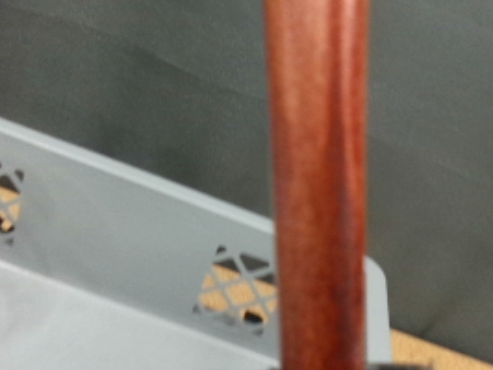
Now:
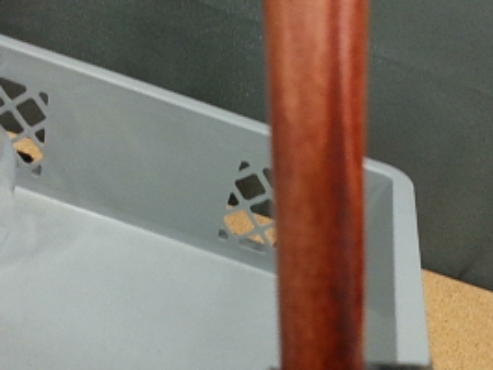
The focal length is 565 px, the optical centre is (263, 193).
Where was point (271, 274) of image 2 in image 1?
[244, 350]
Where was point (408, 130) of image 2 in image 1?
[379, 199]
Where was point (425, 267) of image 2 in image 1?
[392, 326]
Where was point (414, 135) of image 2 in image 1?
[384, 204]
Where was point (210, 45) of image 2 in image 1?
[188, 109]
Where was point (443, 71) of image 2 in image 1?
[415, 147]
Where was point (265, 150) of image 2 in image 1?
[243, 236]
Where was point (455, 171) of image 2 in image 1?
[422, 239]
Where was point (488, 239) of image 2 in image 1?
[451, 303]
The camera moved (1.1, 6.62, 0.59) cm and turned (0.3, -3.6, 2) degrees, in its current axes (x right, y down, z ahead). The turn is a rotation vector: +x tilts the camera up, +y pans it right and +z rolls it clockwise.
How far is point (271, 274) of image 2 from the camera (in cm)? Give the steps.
In image 1: (244, 350)
Lens distortion: small
With the camera's turn undone = (244, 350) rotated by (-0.3, 3.6, -2) degrees = (285, 353)
Parallax in y = 353 - 274 = 79 px
Pixels from centre = 353 - 193 = 160 px
Depth = (focal length × move down - pixels from centre × move ahead) / parallax = (565 × 6.62 - 160 × 0.59) / 79 = (3740.3 - 94.4) / 79 = 3645.9 / 79 = 46.2 cm
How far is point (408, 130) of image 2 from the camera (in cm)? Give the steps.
In image 1: (379, 199)
Lens distortion: small
With the camera's turn undone = (379, 199) rotated by (-0.3, 3.6, -2) degrees = (417, 197)
Parallax in y = 197 - 130 = 67 px
Pixels from centre = 197 - 193 = 4 px
Depth = (focal length × move down - pixels from centre × move ahead) / parallax = (565 × 6.62 - 4 × 0.59) / 67 = (3740.3 - 2.36) / 67 = 3737.94 / 67 = 55.8 cm
